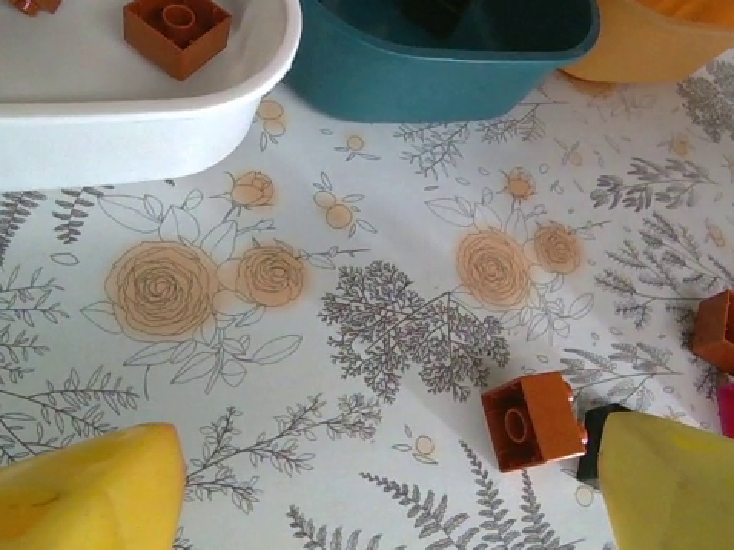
Input: Toward the brown-orange lego at <533, 424>: must the white tub at <62, 106> shift left or right in the frame? Format: JSON
Output: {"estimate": "right"}
Input: The white tub at <62, 106> is fixed in place. Closer to the camera or farther from it: which way does the orange tub at <704, 2> have to go to reach it? Format: JSON
Output: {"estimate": "closer"}
Input: To open up space between the gripper and the orange tub at <704, 2>, which way should the gripper move sideways? Format: JSON
Output: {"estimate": "left"}
Input: The brown-orange lego at <533, 424> is staying where it is; to get the orange tub at <704, 2> there, must it go farther from the camera or closer to it? Format: JSON
Output: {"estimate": "closer"}
Input: Considering only down and up in the image, which one backs the gripper off from the orange tub at <704, 2>? Format: JSON
Output: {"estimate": "down"}
